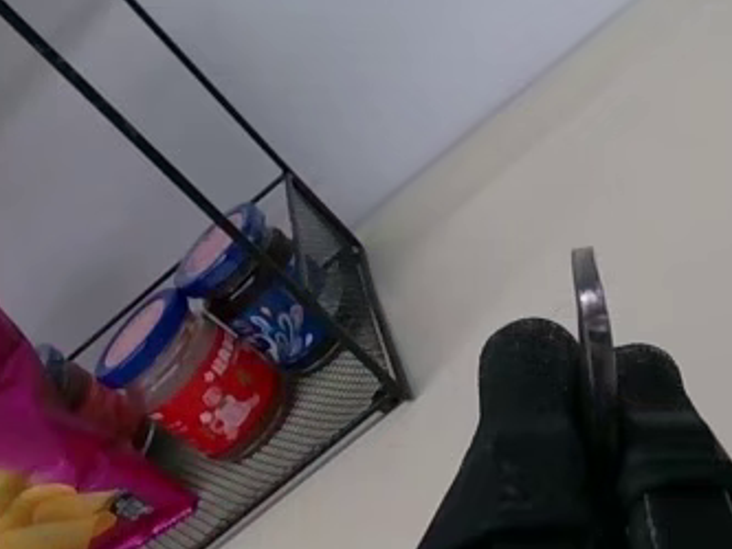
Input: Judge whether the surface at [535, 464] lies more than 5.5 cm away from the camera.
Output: yep
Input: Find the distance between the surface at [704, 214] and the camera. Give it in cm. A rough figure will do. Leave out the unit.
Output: 34
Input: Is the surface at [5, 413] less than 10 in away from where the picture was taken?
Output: nope
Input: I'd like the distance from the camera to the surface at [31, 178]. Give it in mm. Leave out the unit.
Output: 592
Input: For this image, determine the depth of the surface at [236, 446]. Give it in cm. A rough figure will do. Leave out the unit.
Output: 47
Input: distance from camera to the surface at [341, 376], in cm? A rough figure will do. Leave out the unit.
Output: 47
